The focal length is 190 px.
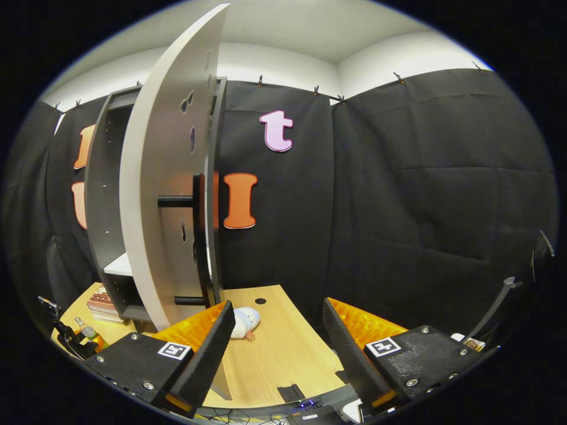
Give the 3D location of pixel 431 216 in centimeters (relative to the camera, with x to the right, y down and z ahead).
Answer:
(57.1, 1.5, 56.6)

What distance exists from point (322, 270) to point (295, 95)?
125.0 cm

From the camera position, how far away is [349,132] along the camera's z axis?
0.980 metres

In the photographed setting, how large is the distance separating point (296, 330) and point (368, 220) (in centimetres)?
66.2

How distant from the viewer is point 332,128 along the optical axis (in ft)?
3.494

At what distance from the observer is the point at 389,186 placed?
0.762 metres

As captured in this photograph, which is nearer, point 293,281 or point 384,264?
point 384,264

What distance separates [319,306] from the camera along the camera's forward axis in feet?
3.711

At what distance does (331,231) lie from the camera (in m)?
1.126

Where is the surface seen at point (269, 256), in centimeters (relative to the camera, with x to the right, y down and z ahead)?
(-7.5, 27.5, 101.3)

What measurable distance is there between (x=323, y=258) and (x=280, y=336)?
0.622m

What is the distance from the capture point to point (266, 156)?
37.80 inches

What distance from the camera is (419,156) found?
600mm

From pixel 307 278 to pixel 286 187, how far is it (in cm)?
62.6

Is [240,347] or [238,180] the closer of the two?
[240,347]

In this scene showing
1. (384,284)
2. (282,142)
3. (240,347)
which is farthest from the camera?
(282,142)

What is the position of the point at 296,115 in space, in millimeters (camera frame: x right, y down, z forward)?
(84, -655, 988)

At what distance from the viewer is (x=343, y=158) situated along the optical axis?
41.18 inches

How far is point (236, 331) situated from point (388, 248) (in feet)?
2.432

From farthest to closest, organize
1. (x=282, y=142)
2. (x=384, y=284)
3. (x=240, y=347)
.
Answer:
(x=282, y=142) > (x=384, y=284) > (x=240, y=347)

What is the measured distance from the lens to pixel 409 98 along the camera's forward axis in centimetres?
56.9

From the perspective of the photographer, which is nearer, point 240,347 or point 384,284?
point 240,347

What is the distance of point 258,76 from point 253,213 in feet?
3.243
